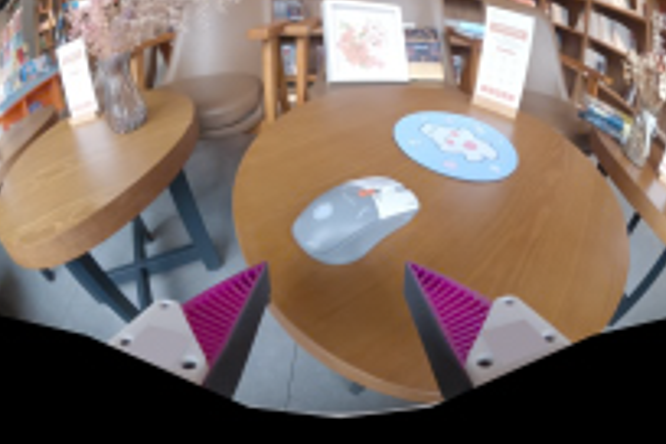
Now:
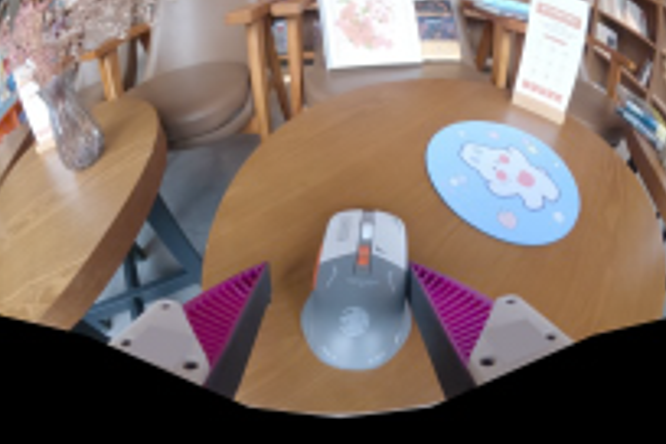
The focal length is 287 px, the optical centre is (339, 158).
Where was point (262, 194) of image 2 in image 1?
[278, 144]
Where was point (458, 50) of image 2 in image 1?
[441, 71]
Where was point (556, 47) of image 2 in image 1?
[507, 56]
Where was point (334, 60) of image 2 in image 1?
[334, 75]
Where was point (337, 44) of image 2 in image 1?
[337, 62]
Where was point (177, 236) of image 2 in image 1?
[192, 208]
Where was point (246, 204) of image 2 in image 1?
[266, 148]
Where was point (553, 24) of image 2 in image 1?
[504, 39]
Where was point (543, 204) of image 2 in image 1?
[482, 159]
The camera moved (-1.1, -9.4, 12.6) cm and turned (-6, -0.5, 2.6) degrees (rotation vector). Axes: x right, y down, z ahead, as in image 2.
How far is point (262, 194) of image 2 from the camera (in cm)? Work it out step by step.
Match in image 1: (278, 144)
Lens distortion: small
Without the rotation = (278, 144) rotated by (6, 0.5, -2.6) degrees = (279, 116)
Parallax in y = 116 - 194 = -78 px
Pixels from centre = 116 - 158 = -42 px
Depth = (focal length * move down - pixels from centre * move ahead) / parallax = (287 * (-9.4) - (-42) * 12.6) / (-78) = (-2697.8 - (-529.2)) / (-78) = -2168.6 / (-78) = 27.8 cm
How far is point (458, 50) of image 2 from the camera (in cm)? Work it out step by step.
Match in image 1: (441, 71)
Lens distortion: too large to triangulate
Depth by eye ~ 80.6 cm
